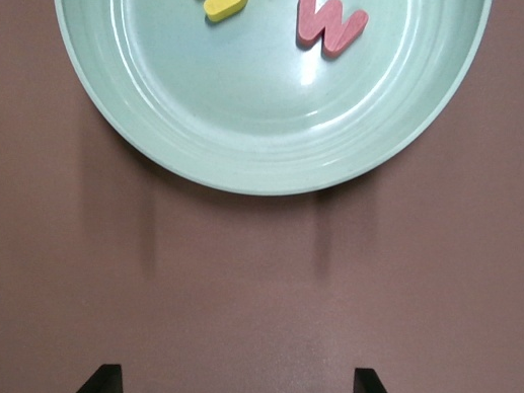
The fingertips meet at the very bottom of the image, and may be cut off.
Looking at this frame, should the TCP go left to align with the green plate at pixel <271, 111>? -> no
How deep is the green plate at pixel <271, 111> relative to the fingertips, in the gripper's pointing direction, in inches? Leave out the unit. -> 2.0
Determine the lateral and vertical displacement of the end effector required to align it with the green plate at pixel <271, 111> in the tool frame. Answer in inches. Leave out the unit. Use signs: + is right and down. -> (0.6, -4.9)
